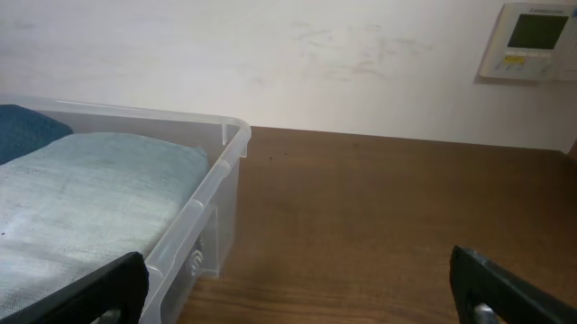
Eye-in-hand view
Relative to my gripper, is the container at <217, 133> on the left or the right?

left

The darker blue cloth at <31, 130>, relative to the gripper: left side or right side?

left

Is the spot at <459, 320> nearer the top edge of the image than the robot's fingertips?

no

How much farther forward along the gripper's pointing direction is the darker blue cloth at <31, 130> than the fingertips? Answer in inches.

7.7

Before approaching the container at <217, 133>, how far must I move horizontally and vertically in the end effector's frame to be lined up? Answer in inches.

left: 2.9 / down: 1.2

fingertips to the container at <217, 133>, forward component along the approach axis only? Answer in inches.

8.5

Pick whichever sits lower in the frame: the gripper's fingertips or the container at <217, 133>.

the gripper's fingertips

